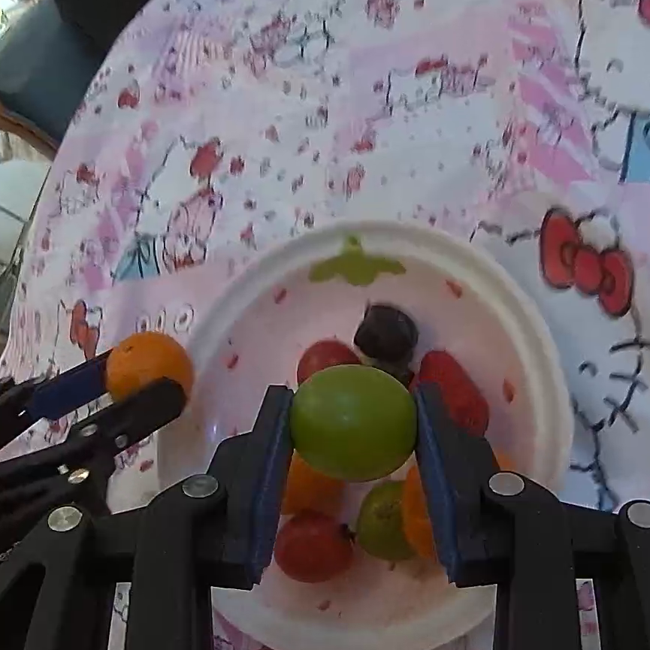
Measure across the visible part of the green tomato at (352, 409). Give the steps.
Physical size ≈ 2.9 cm
Opposite edges: (352, 364), (352, 480)
Apparent size = 480 − 364 = 116 px
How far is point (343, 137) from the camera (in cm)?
26.6
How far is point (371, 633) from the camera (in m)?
0.142
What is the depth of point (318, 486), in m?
0.174
